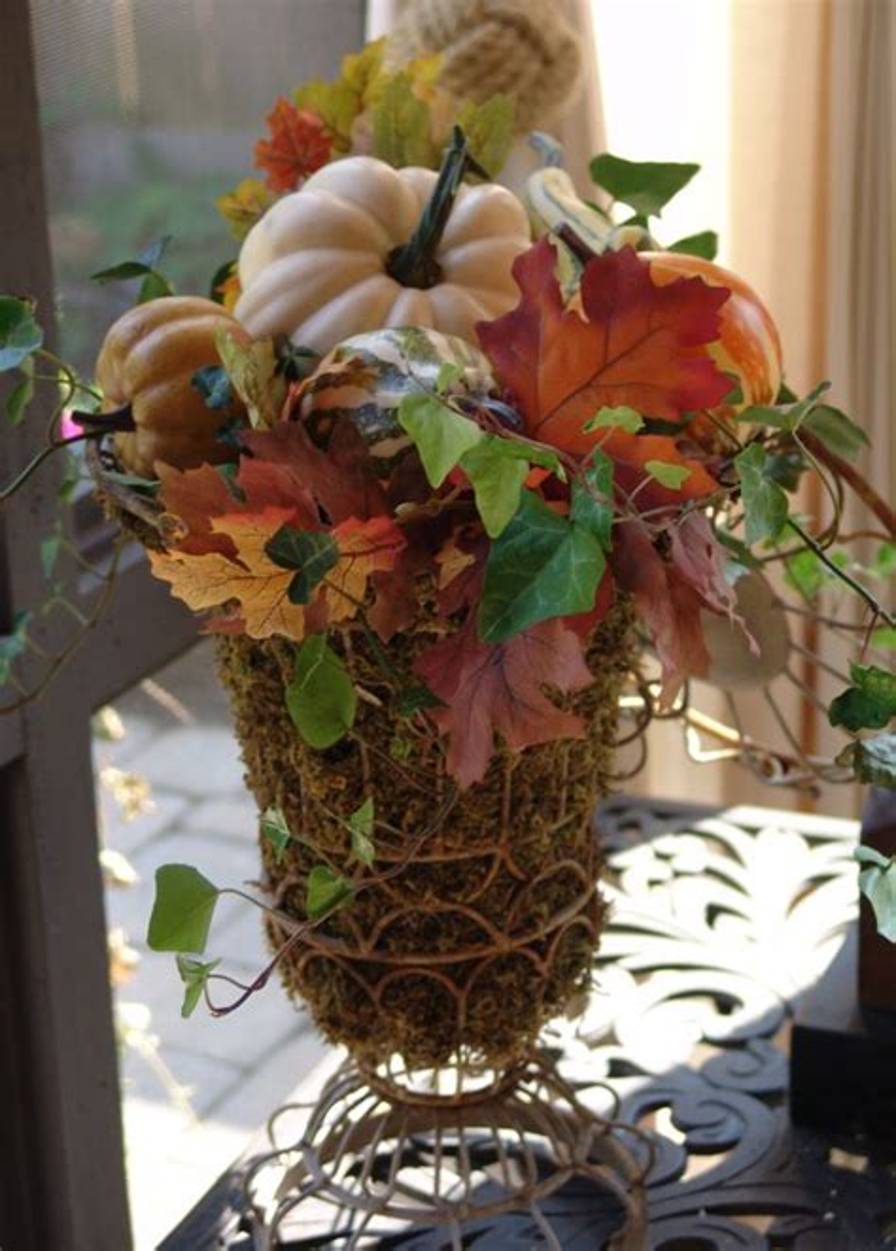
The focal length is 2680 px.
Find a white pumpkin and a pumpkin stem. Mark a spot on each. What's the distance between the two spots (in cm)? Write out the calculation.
White pumpkin: at (356, 248), depth: about 96.5 cm
Pumpkin stem: at (433, 220), depth: about 95.4 cm
Offset across the image: about 2.9 cm
Depth offset = 96.5 - 95.4 = 1.1 cm
Total distance = sqrt(offset across the image^2 + depth offset^2) = sqrt(2.9^2 + 1.1^2) = 3.1 cm
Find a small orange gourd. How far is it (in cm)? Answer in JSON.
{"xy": [165, 382], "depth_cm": 92.0}
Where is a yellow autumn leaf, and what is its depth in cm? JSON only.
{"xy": [239, 577], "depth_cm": 83.3}
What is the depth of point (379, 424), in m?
0.875
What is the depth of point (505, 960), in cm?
96.2
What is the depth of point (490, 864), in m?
0.937
